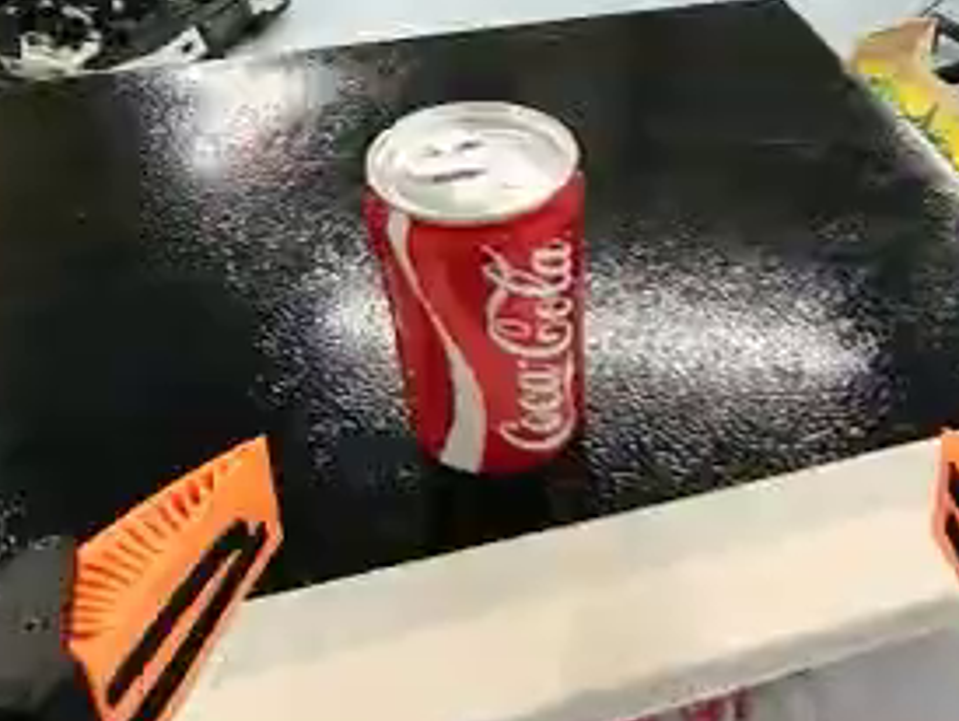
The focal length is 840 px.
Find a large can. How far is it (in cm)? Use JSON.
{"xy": [474, 204], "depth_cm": 20.1}
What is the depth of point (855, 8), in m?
2.34
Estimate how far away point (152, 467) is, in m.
0.27
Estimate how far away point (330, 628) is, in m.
0.23
